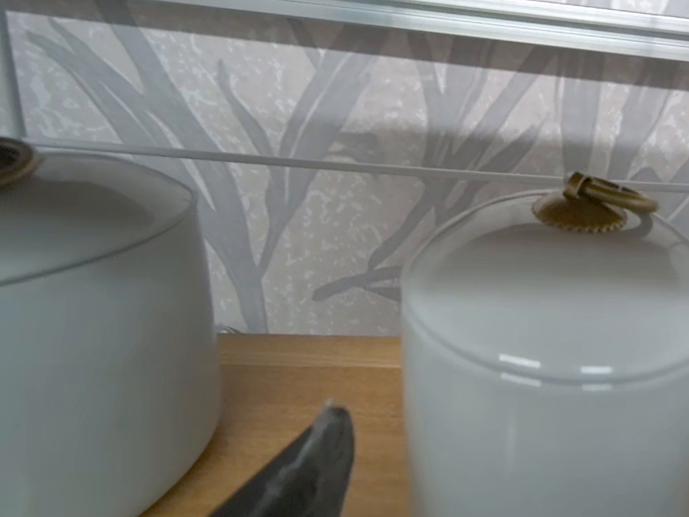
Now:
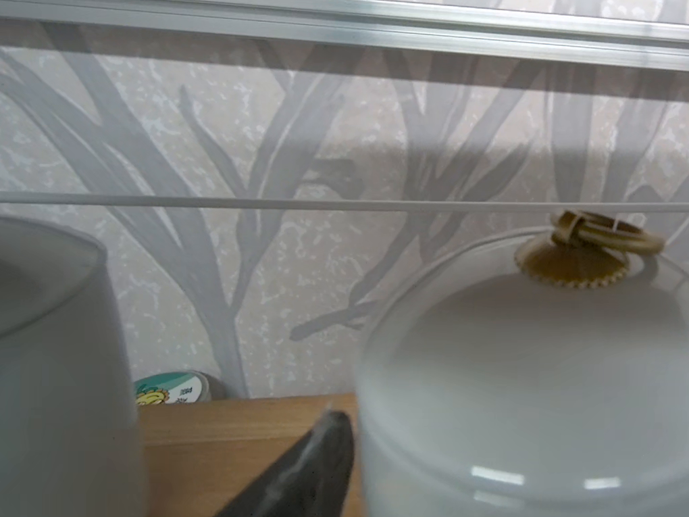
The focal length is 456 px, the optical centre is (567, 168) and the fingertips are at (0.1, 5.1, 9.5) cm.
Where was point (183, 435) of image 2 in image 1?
[243, 358]
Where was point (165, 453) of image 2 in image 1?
[231, 371]
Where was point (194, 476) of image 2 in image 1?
[254, 390]
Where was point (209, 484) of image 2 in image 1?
[267, 397]
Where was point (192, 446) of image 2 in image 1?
[252, 368]
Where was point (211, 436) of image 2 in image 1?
[266, 361]
